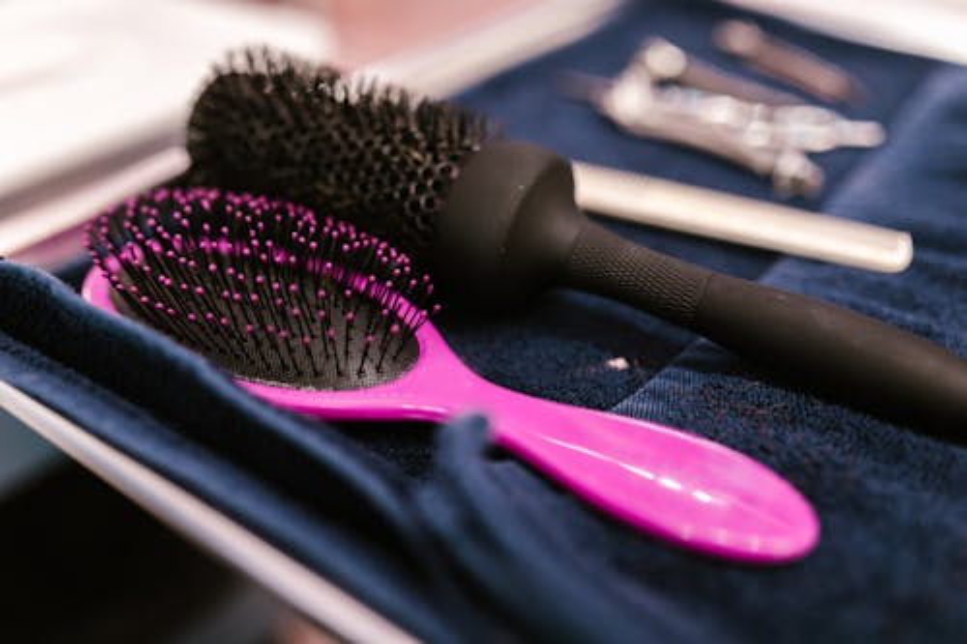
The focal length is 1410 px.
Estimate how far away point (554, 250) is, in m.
0.378
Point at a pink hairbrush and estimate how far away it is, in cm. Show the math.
Location: (403, 368)
Edges: (95, 223), (815, 542)
Size in pixels = √((815 − 95)² + (542 − 223)²) = 788 px
Actual size ≈ 20.0 cm
Distance = focal length × actual size ÷ size in pixels = 1410 × 20.0 ÷ 788 = 35.8 cm
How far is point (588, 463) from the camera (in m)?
0.325
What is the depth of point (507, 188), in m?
0.374
